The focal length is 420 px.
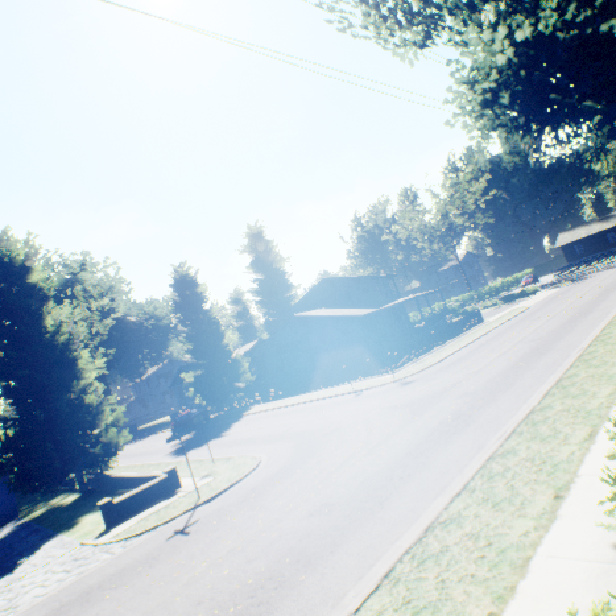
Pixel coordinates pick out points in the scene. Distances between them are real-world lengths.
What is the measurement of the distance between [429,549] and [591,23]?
13.9 m

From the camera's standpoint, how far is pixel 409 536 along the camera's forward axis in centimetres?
756

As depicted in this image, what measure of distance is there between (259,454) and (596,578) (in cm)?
1465

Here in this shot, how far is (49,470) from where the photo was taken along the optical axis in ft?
73.6

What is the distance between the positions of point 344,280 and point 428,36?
1457 inches

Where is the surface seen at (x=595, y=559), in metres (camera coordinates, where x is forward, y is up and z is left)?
(5.26, -3.09, -3.53)

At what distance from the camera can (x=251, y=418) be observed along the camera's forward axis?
1217 inches

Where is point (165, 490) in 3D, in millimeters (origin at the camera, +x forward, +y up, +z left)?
(16623, -7078, 5550)

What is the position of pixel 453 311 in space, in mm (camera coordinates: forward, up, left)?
(57462, -484, -19745)

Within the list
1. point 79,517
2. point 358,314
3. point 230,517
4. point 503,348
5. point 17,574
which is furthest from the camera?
point 358,314

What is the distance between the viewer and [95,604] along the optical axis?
370 inches

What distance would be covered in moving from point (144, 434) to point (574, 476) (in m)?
52.9

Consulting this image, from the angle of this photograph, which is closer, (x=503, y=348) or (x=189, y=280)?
(x=503, y=348)

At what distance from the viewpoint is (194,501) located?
1428 cm

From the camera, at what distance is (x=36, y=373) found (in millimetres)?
22886

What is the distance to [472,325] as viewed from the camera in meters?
36.7

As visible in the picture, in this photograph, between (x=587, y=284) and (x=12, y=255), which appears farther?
(x=587, y=284)

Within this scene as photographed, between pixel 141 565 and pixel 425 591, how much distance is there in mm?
7956

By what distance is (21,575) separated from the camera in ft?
44.4

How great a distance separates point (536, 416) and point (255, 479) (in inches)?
357

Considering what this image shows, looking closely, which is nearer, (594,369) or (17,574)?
(594,369)

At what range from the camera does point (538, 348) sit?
18860mm

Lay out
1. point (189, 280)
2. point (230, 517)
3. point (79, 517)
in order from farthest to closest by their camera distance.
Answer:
1. point (189, 280)
2. point (79, 517)
3. point (230, 517)
